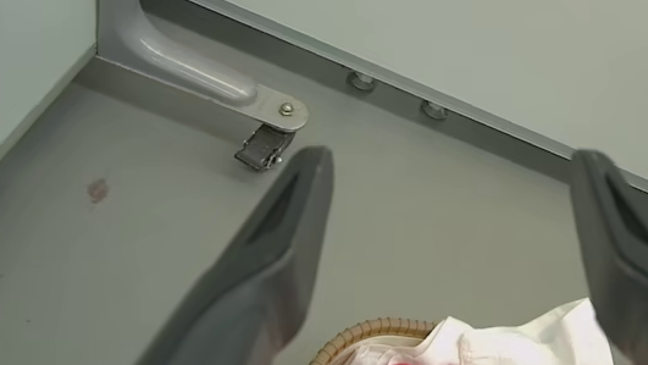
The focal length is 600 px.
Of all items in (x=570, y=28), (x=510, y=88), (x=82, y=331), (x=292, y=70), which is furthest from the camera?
(x=292, y=70)

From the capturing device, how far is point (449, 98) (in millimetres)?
706

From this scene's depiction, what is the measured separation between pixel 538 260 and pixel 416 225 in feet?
0.53

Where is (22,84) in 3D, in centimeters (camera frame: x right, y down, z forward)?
(-22.9, -7.7, 49.6)

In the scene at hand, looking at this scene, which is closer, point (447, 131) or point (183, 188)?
point (183, 188)

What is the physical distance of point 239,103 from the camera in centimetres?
61.1

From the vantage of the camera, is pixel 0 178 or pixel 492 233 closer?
pixel 0 178

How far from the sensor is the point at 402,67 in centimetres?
69.0

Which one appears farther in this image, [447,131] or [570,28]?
[447,131]

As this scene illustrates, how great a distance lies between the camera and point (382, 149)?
73.2cm

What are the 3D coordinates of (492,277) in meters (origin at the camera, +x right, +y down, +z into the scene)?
(0.191, 0.108, 0.660)

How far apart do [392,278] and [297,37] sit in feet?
0.97

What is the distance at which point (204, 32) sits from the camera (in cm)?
76.0

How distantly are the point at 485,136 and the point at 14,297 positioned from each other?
562 millimetres

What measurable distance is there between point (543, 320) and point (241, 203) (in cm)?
32.0

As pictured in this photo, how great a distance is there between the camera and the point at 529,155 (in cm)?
80.0

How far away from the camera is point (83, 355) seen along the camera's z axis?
1.690 feet

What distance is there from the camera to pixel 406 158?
73.3 cm

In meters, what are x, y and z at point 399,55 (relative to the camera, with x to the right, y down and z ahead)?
(0.088, -0.148, 0.677)

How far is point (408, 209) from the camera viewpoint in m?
0.69

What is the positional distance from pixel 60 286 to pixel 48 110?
0.634 ft

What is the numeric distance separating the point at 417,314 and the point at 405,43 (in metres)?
0.30

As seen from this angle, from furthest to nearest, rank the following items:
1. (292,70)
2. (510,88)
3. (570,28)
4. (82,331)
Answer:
(292,70), (510,88), (570,28), (82,331)
